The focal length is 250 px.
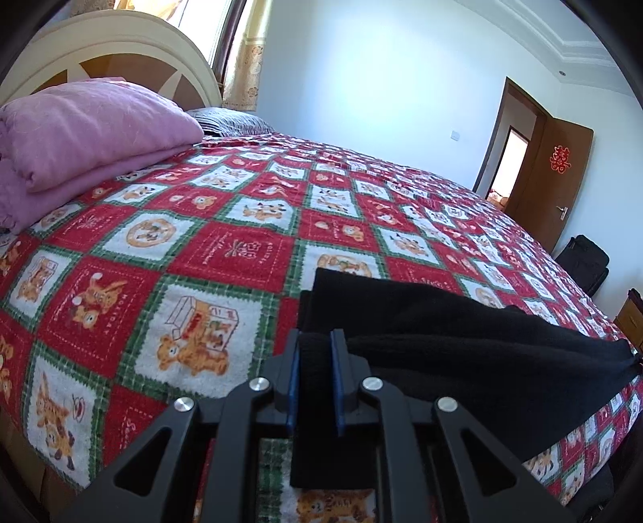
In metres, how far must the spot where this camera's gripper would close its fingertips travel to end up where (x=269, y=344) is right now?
0.035

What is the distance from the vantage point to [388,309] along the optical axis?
0.507 feet

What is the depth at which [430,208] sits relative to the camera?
588 mm

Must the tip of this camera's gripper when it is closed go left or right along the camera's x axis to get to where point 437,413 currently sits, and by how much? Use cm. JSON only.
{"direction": "right", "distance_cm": 3.7}

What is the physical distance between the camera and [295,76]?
5.625 ft

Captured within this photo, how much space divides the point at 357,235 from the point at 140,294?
24.2 centimetres

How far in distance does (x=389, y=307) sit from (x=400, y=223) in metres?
0.273

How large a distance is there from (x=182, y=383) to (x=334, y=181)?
1.589 feet

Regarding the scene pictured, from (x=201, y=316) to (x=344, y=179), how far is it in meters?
0.476

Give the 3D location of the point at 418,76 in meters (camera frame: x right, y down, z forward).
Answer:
(0.989, -1.877, 1.612)

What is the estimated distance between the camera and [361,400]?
72mm

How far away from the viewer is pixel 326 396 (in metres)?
0.094

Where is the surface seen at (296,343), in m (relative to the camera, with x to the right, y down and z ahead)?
(-0.007, 0.030, 0.104)

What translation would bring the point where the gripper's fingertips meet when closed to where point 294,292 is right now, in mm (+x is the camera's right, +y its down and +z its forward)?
(-15, -21, 57)

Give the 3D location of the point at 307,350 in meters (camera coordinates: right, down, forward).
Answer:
(-0.003, 0.034, 0.106)

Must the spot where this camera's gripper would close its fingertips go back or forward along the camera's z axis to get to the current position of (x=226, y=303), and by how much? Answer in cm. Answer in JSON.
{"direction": "forward", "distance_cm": 3.6}

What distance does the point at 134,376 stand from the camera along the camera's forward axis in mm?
110

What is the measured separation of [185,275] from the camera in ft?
0.576

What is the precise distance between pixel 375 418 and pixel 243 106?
1.862 metres

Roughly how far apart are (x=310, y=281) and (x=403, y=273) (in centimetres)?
10.6

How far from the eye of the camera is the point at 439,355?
0.111 metres

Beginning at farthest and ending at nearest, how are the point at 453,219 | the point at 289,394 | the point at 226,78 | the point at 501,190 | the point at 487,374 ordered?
the point at 501,190 > the point at 226,78 > the point at 453,219 > the point at 487,374 > the point at 289,394

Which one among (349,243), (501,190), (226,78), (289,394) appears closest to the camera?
(289,394)

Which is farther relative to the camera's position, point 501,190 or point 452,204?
point 501,190

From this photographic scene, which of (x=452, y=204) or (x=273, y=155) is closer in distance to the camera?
(x=273, y=155)

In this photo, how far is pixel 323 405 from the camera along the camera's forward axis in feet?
0.302
